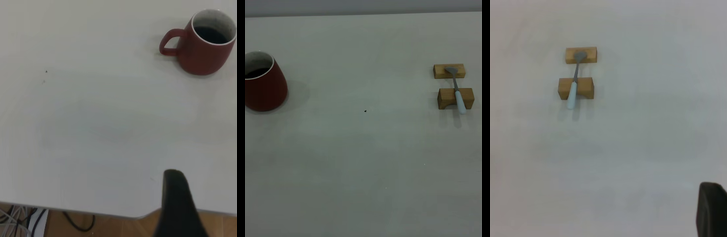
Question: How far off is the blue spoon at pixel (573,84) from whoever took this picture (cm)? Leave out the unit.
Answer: 53.0

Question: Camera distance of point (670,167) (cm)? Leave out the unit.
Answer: 48.3

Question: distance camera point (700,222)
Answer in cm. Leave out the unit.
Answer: 11.4

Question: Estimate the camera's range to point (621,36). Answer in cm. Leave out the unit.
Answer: 63.2

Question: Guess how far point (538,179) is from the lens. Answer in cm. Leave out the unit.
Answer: 48.9

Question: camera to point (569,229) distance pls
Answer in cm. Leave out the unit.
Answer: 44.8

